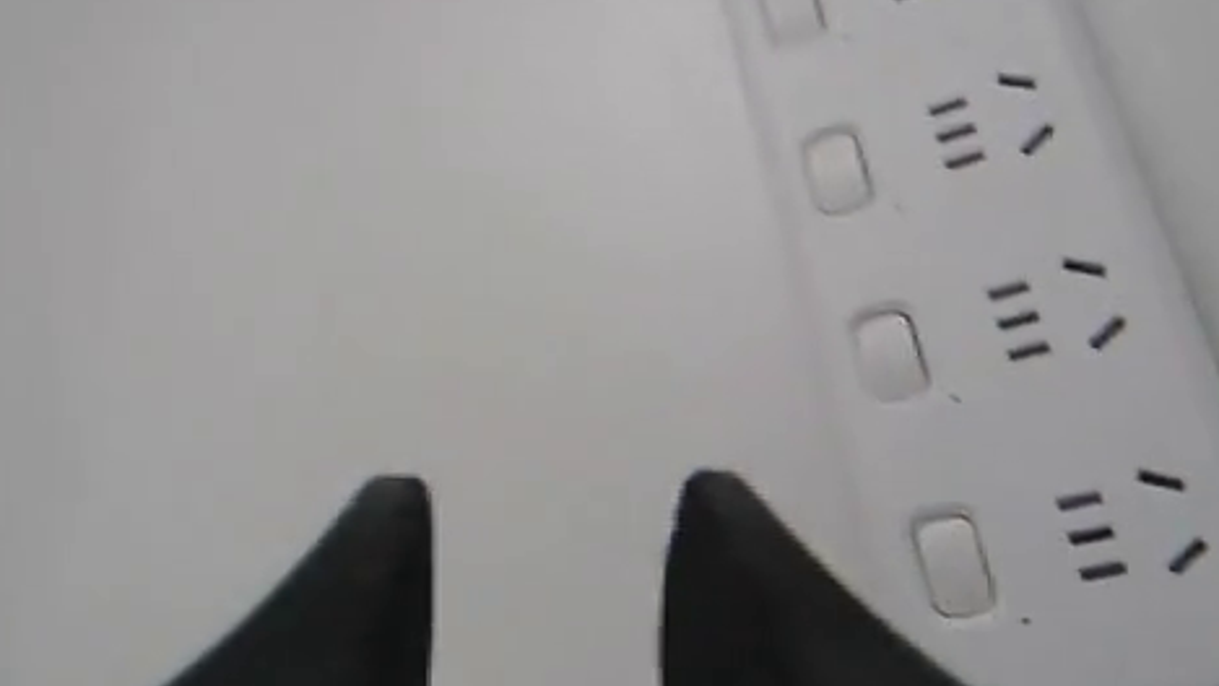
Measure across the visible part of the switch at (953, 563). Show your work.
Actual size: about 1.8 cm
Edge pixels: (941, 520), (969, 617)
Apparent size = sqrt((969 - 941)^2 + (617 - 520)^2) = 101 px
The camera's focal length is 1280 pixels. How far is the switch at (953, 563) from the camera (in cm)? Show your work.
Distance = focal length * actual size / apparent size = 1280 * 1.8 / 101 = 22.8 cm
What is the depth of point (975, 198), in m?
0.259
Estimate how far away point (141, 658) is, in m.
0.362
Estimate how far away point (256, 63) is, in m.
0.415
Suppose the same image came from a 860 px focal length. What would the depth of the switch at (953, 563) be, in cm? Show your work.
Distance = focal length * actual size / apparent size = 860 * 1.8 / 101 = 15.3 cm
